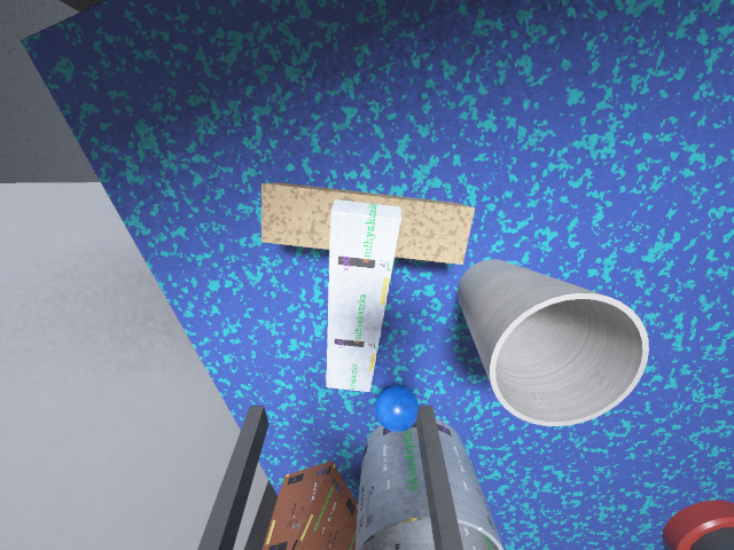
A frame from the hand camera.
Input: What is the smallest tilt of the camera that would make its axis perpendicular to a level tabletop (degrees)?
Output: 18
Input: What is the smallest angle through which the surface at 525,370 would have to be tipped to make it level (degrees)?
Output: 84
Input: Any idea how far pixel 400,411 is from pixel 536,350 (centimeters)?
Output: 11.9
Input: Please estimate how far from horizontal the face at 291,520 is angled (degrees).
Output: 90
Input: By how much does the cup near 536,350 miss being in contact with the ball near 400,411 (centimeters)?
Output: 8.3
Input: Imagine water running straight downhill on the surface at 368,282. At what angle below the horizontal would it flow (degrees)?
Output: 19
